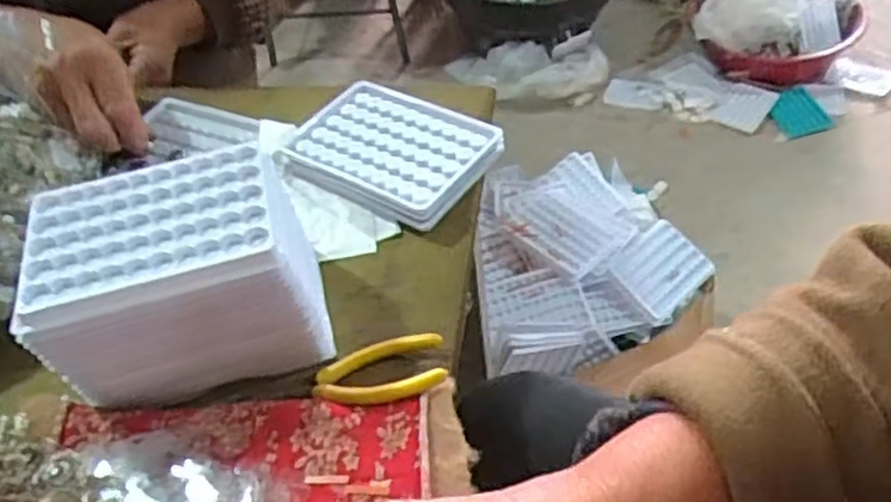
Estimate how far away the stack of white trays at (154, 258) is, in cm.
41.8
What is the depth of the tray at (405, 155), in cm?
53.8
